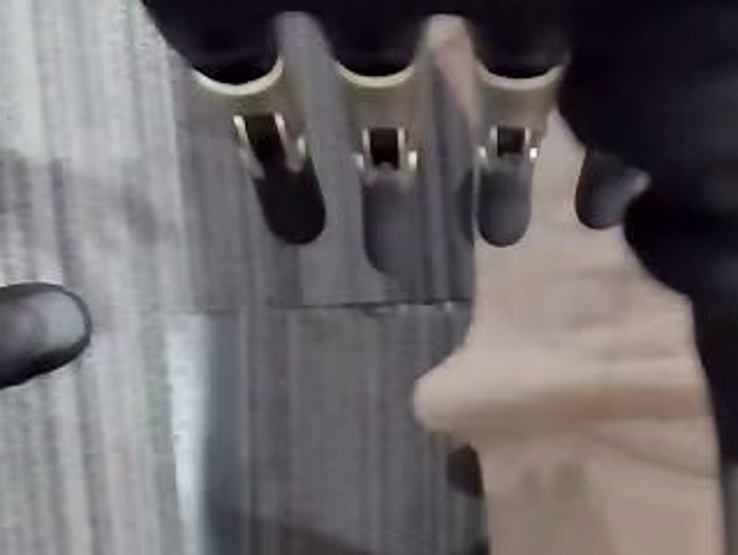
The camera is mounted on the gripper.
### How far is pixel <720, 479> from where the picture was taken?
around 6.4 centimeters

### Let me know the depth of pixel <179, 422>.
around 59.4 centimeters

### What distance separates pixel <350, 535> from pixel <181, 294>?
around 25.6 centimeters

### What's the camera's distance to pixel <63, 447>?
around 57.3 centimeters

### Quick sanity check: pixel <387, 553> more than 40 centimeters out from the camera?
yes

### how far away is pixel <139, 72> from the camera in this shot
around 61.5 centimeters

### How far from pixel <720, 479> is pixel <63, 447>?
around 58.9 centimeters

